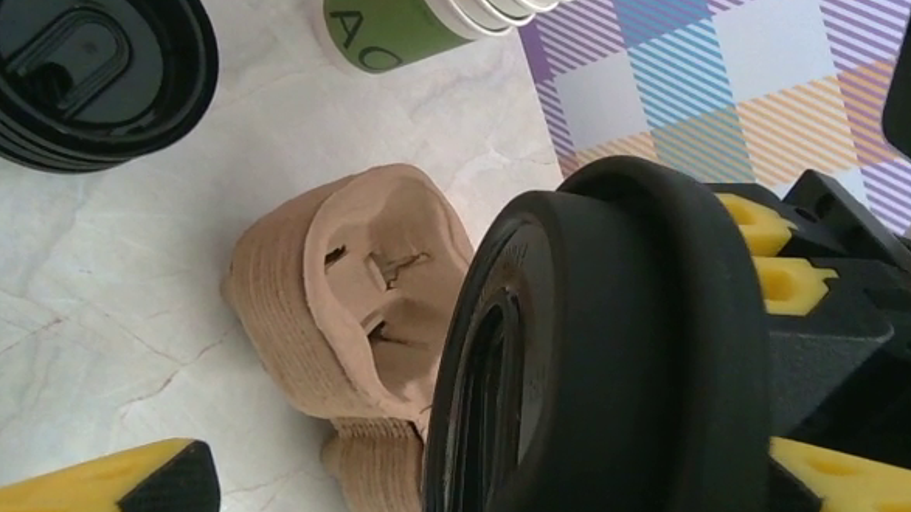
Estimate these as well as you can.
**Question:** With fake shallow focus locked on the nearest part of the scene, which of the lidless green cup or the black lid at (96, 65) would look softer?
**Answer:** the lidless green cup

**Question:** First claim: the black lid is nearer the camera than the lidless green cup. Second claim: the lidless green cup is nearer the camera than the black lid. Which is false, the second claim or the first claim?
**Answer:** the second claim

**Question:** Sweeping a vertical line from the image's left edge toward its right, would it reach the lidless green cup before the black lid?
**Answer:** no

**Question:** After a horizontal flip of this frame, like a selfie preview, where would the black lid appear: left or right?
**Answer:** right

